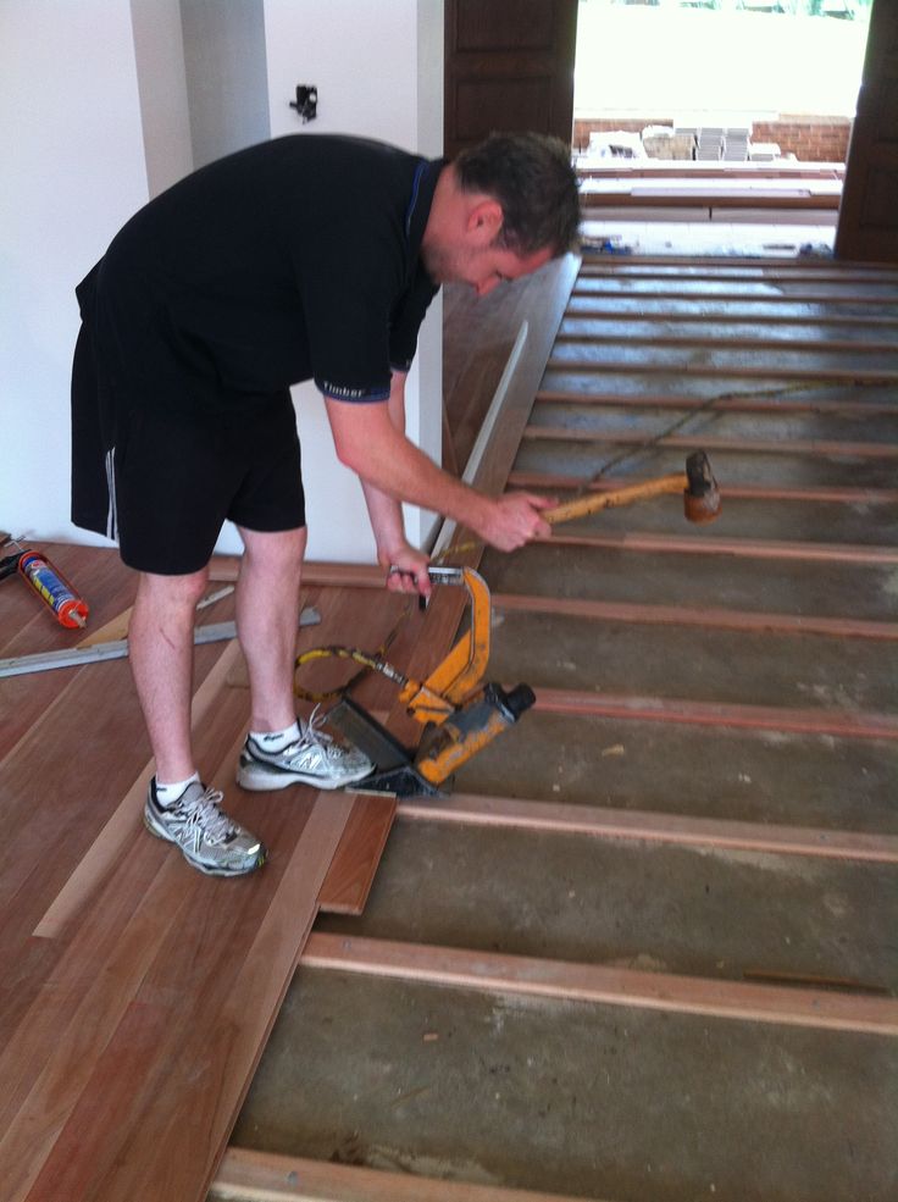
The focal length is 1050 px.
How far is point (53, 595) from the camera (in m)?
2.742
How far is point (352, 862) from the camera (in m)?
1.865
